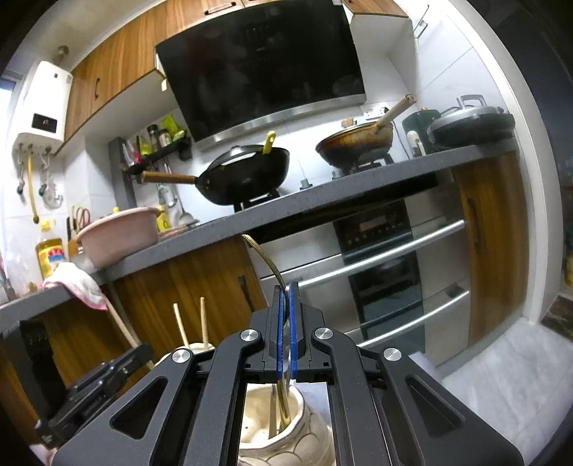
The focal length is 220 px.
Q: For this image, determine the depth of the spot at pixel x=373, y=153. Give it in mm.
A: 691 mm
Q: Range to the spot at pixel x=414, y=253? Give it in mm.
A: 492 mm
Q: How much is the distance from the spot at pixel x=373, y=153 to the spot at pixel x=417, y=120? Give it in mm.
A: 428 mm
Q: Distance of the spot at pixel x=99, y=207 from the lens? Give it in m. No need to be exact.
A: 0.83 m
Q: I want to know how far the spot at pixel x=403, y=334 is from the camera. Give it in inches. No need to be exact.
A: 20 in
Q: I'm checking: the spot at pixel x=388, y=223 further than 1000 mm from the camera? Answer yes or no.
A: no
